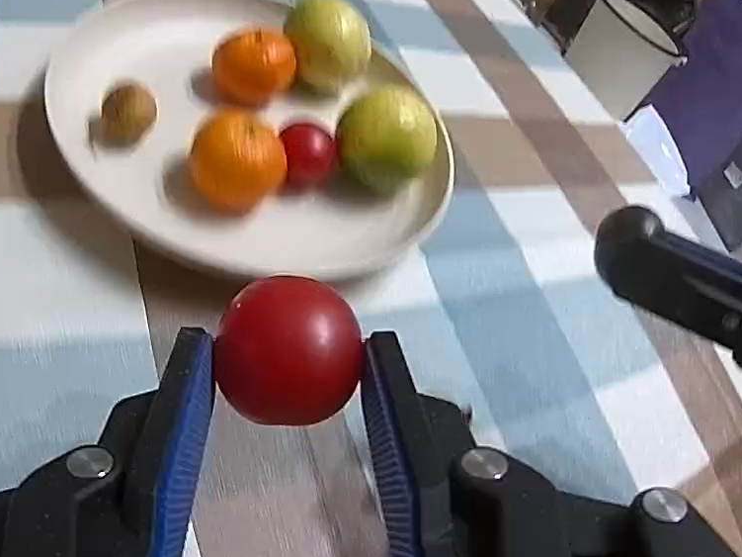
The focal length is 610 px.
I need the width of the red tomato @ column 289, row 344.
Approximately 3.0 centimetres
Calculate the distance from the plate @ column 157, row 36 to the red tomato @ column 289, row 344.
Approximately 24.3 centimetres
Guess how far the plate @ column 157, row 36 is from the lens.
Approximately 31.7 centimetres
What's the z-distance of the red tomato @ column 289, row 344 from the camera?
Approximately 11.4 centimetres
